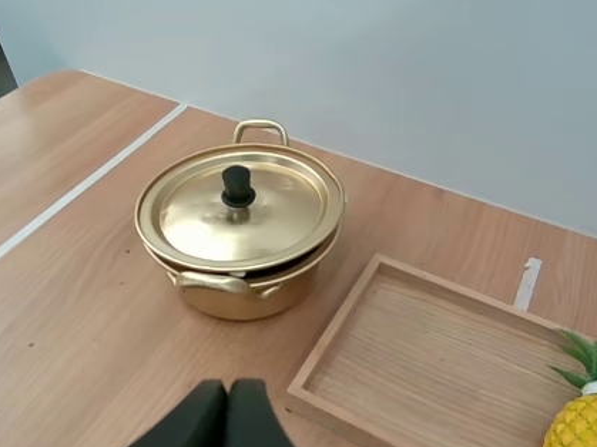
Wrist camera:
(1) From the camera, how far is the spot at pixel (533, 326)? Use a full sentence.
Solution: Measured from the camera, the spot at pixel (533, 326) is 43.8 cm away.
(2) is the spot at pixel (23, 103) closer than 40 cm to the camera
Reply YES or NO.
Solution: NO.
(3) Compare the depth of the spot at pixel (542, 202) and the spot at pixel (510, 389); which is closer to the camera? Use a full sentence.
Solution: Comparing the spot at pixel (542, 202) with the spot at pixel (510, 389), the nearer to the camera is the spot at pixel (510, 389).
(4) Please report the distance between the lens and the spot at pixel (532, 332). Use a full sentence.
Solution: The spot at pixel (532, 332) sits 44.2 cm from the camera.
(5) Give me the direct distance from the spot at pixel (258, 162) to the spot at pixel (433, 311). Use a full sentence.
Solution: The Euclidean distance from the spot at pixel (258, 162) to the spot at pixel (433, 311) measures 20.3 cm.
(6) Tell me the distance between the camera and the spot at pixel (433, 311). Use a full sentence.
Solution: The spot at pixel (433, 311) appears at a camera distance of 46.1 cm.
